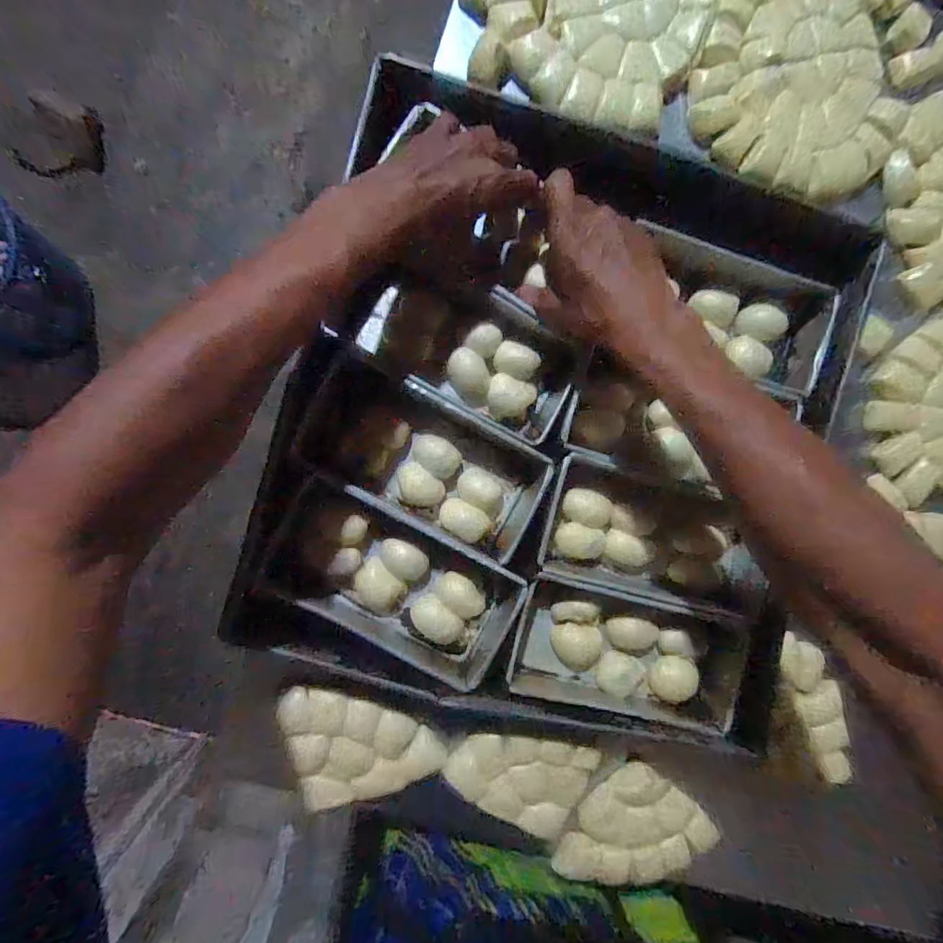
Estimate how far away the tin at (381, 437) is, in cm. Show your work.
Endpoints: (309, 401), (535, 515)
Physical span: about 22.2 cm
Span in the image = sqrt((535 - 309)^2 + (515 - 401)^2) = 253 px
Focal length: about 490 px
Distance = focal length * physical span / span in the image = 490 * 22.2 / 253 = 43.0 cm
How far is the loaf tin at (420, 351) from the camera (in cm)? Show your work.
Endpoints: (358, 291), (571, 392)
Physical span: about 20.2 cm
Span in the image = sqrt((571 - 358)^2 + (392 - 291)^2) = 236 px
Distance = focal length * physical span / span in the image = 490 * 20.2 / 236 = 41.9 cm
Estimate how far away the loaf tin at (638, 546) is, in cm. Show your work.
Endpoints: (548, 511), (765, 579)
Physical span: about 20.2 cm
Span in the image = sqrt((765 - 548)^2 + (579 - 511)^2) = 227 px
Distance = focal length * physical span / span in the image = 490 * 20.2 / 227 = 43.6 cm
